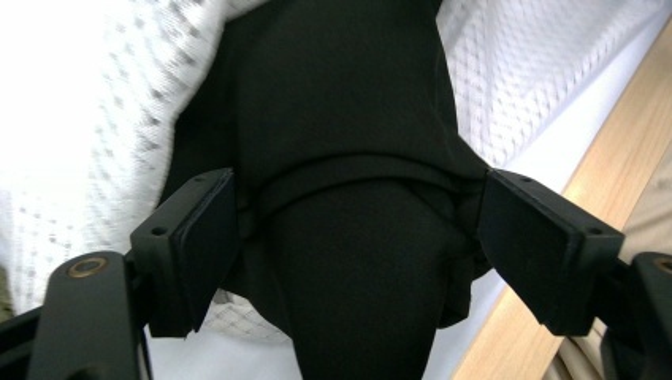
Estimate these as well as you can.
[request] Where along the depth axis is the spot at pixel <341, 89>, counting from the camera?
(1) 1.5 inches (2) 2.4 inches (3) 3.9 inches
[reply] (3) 3.9 inches
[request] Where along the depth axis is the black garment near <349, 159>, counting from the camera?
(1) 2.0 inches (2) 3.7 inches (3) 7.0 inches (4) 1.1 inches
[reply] (2) 3.7 inches
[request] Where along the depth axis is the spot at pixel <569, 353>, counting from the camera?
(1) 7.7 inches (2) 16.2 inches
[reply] (1) 7.7 inches
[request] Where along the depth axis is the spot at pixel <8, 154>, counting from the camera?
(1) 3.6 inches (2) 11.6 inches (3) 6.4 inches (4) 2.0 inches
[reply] (3) 6.4 inches
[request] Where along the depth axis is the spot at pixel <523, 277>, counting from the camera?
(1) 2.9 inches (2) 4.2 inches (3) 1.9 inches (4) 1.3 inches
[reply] (1) 2.9 inches
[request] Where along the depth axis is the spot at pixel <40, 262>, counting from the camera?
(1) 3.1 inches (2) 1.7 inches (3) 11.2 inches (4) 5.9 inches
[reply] (4) 5.9 inches
